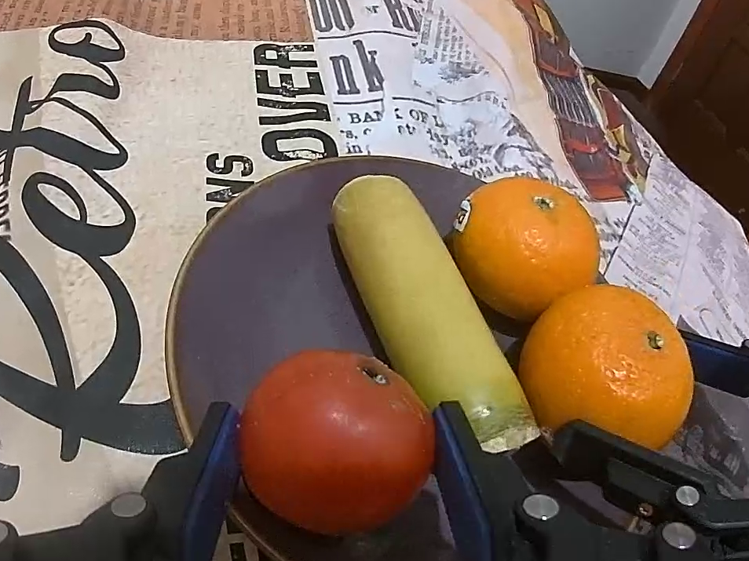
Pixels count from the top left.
**Question:** If I tell a helper to swap the red tomato located at [336, 438] with the orange located at [606, 360], in which direction would they carry the red tomato located at [336, 438] across the image, left or right?
**Answer:** Right.

**Question:** If the orange located at [606, 360] and the red tomato located at [336, 438] swapped places, which one would move leftward in the picture, the orange located at [606, 360] or the red tomato located at [336, 438]?
**Answer:** The orange.

